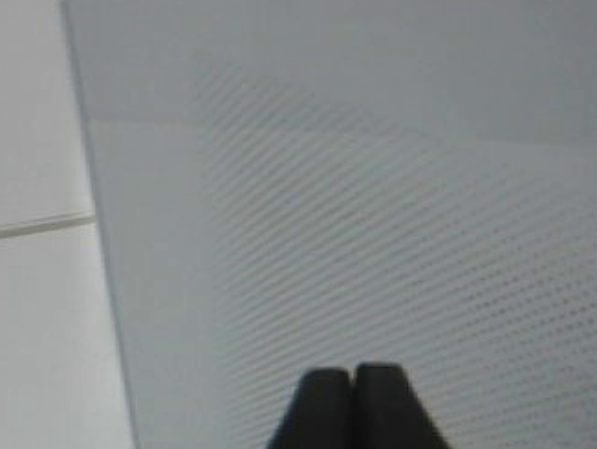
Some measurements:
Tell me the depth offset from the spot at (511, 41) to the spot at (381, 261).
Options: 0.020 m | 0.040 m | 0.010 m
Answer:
0.040 m
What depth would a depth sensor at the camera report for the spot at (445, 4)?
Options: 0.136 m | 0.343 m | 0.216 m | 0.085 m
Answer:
0.136 m
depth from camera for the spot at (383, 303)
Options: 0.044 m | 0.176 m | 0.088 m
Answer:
0.176 m
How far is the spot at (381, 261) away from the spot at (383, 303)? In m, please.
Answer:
0.010 m.
